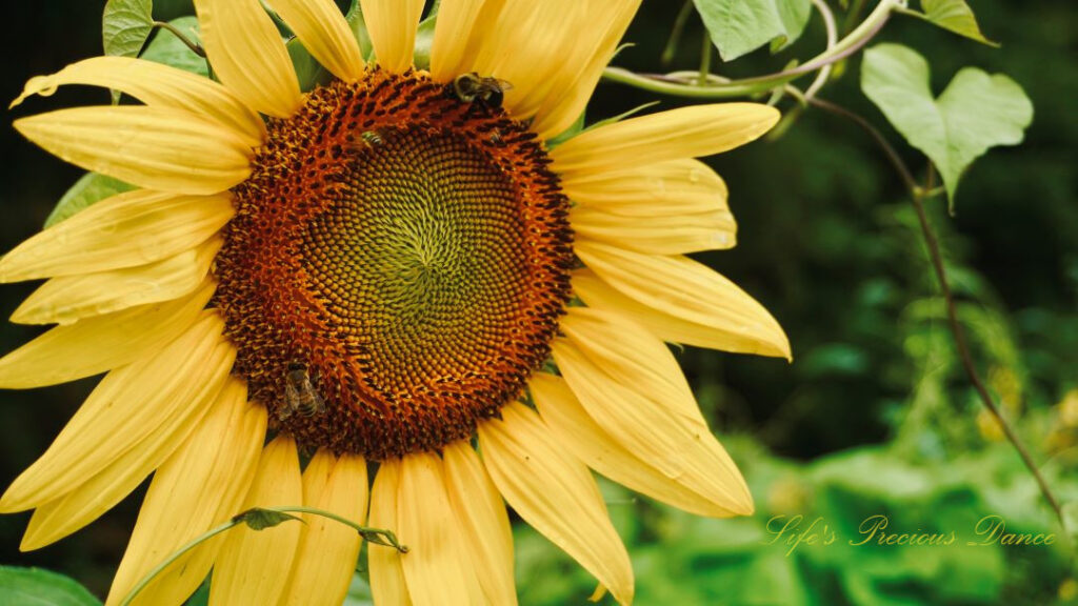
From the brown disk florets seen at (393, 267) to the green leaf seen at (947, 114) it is 7.3 inches.
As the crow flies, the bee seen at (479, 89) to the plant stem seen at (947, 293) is 7.1 inches.
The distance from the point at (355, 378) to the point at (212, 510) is 2.4 inches.
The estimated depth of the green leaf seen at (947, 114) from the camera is 20.5 inches.
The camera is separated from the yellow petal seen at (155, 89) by 16.1 inches.
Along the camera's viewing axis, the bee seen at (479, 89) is 17.8 inches out.
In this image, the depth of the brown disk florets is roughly 18.7 inches.
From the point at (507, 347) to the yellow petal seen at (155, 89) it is 5.5 inches.
